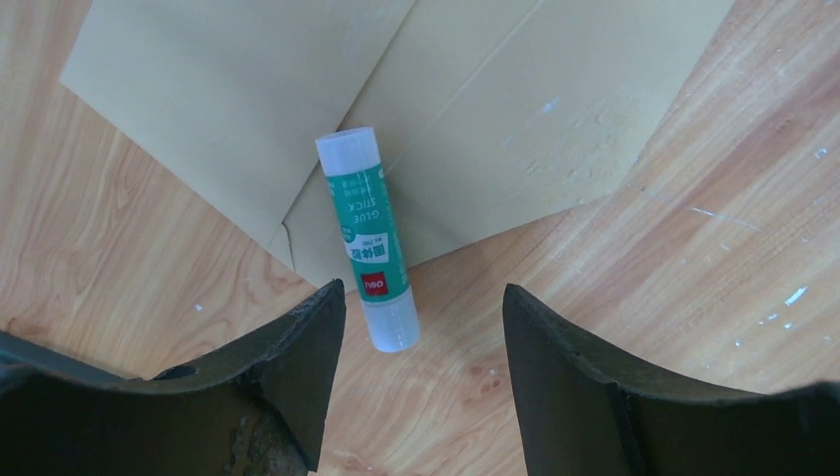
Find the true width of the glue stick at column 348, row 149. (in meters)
0.019 meters.
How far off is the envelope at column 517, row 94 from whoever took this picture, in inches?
5.4 inches.
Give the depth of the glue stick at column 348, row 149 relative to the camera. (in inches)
5.3 inches.
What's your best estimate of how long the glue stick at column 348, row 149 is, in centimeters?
8.2 centimeters.
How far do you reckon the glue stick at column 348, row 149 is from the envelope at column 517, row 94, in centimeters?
5.7 centimeters.
